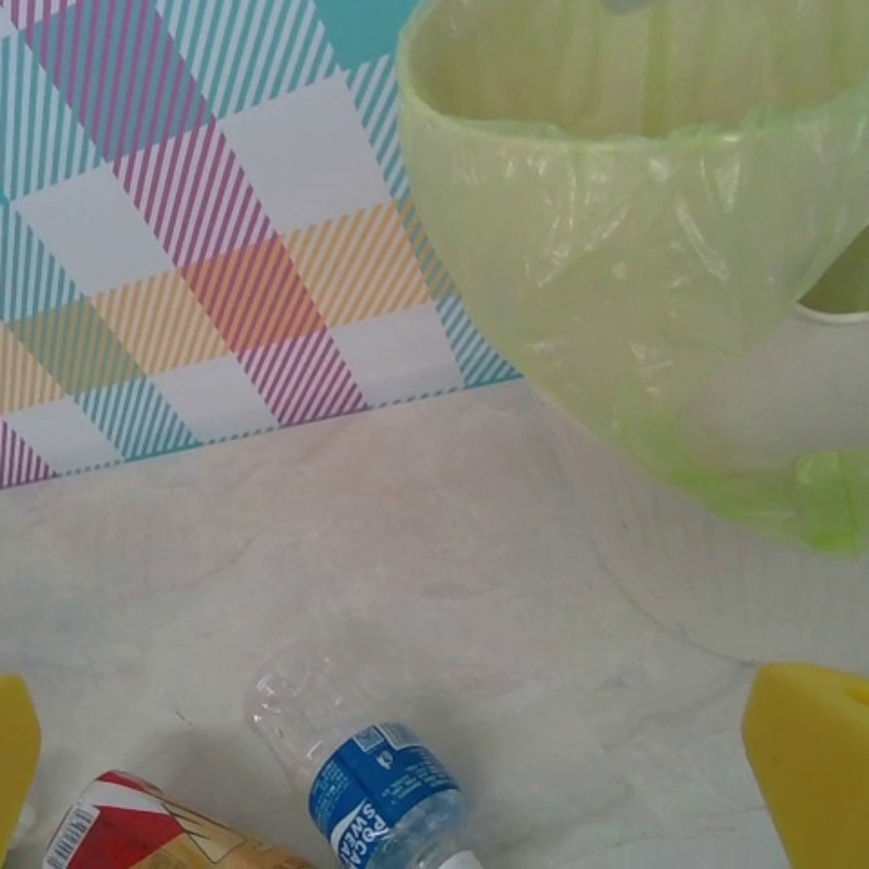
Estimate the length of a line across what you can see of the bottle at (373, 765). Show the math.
True span ~ 6.0 cm
Endpoints: (309, 808), (414, 738)
Apparent span = sqrt((414 - 309)**2 + (808 - 738)**2) = 126 px
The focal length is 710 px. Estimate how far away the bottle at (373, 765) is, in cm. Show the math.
Depth = focal length * true span / apparent span = 710 * 6.0 / 126 = 33.8 cm
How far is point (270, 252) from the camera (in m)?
0.518
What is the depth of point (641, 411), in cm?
20.1
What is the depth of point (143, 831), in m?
0.349
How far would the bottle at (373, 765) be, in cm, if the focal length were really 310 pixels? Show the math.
Depth = focal length * true span / apparent span = 310 * 6.0 / 126 = 14.8 cm
